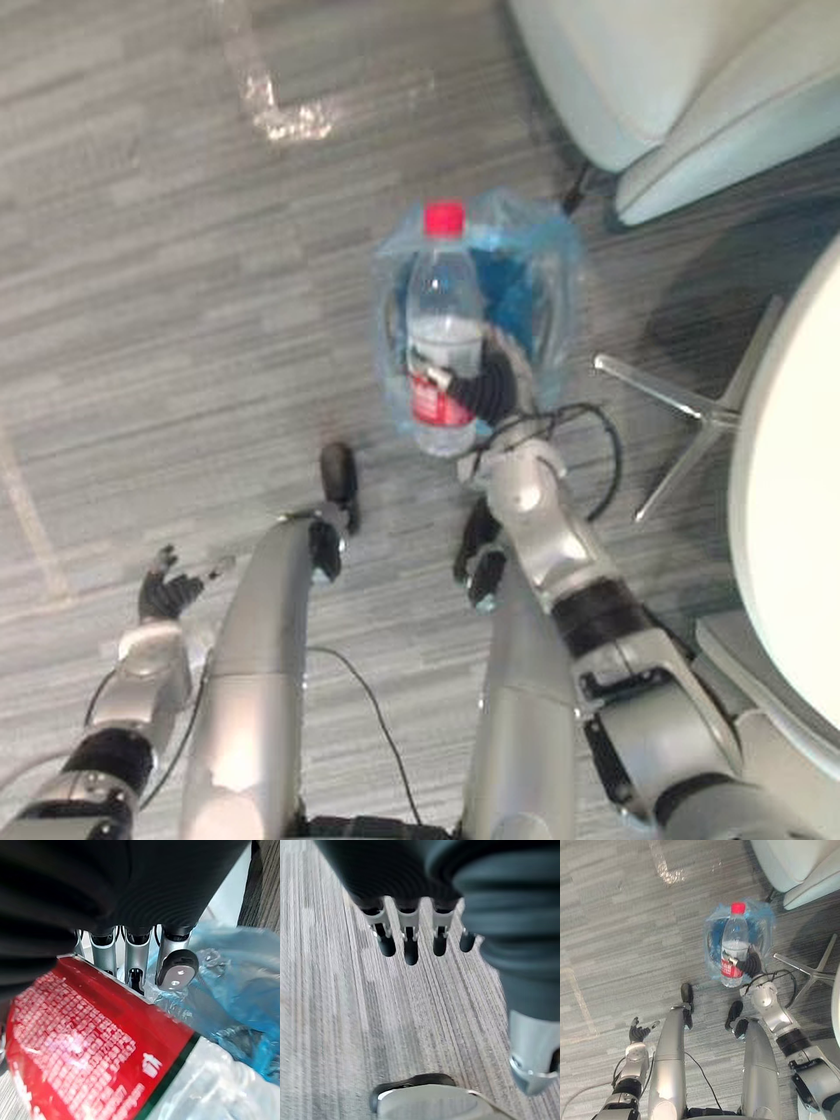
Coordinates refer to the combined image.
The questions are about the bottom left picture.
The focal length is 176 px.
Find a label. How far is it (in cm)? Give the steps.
Position in the image: (81, 1040)
Endpoints: (10, 1008), (155, 1103)
Size in pixels = sqrt((155 - 10)^2 + (1103 - 1008)^2) = 173 px
True size ≈ 7.1 cm
Depth = focal length * true size / size in pixels = 176 * 7.1 / 173 = 7.2 cm
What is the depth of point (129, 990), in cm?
9.0
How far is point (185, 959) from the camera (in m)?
0.106
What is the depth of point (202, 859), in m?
0.050
